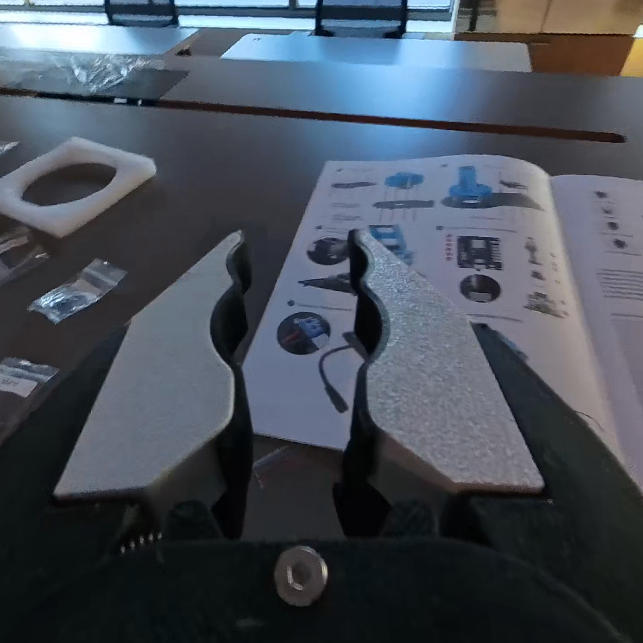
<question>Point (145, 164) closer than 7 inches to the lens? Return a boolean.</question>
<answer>False</answer>
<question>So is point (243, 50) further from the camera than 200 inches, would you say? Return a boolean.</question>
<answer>False</answer>
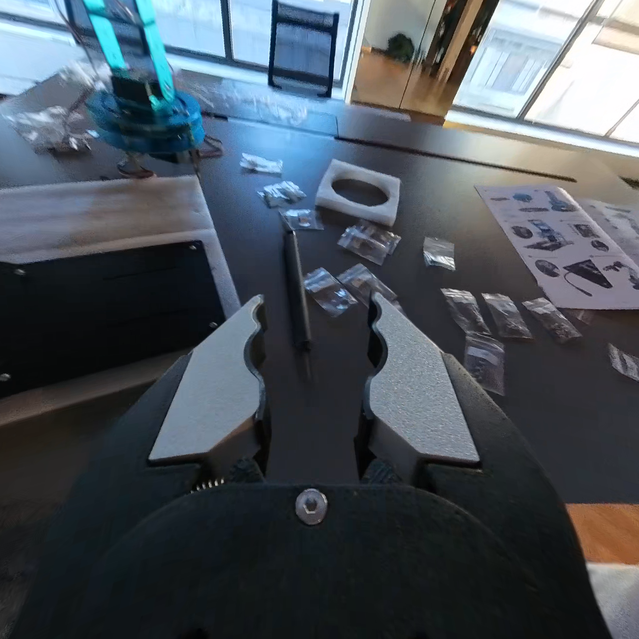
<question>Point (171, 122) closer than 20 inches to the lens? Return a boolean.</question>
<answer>True</answer>
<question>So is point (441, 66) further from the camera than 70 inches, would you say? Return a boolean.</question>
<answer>True</answer>
